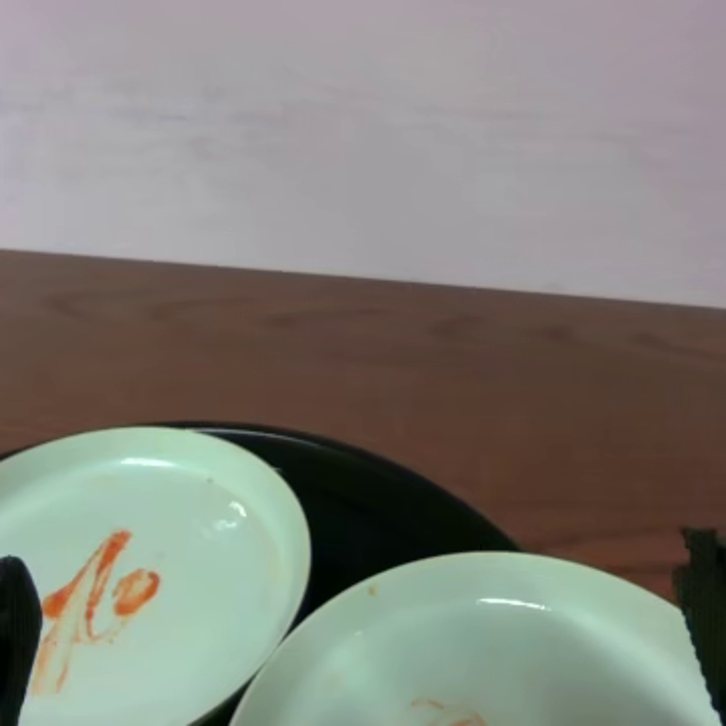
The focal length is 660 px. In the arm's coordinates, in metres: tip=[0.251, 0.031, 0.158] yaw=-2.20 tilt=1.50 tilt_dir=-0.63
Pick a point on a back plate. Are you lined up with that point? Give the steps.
Back plate: pixel (93, 575)
Spot straight below the gripper: below the picture
Gap right in the picture ≈ -0.111 m
Gap up in the picture ≈ 0.149 m
Picture right, in the arm's axes = (cos(yaw), sin(yaw)) = (cos(-2.20), sin(-2.20)) = (-0.589, -0.808)
Picture up, in the arm's axes = (-sin(yaw), cos(yaw)) = (0.808, -0.589)
Move = gap right * picture right + gap up * picture up = -0.111 * (-0.589, -0.808) + 0.149 * (0.808, -0.589) = (0.186, 0.002) m
Target = tip + move = (0.251, 0.031) + (0.186, 0.002) = (0.437, 0.033) m
Distance to move = sqrt(0.186^2 + 0.002^2) = 0.186 m
Lined up (within 0.02 m)? 0.186 >= 0.02, so no
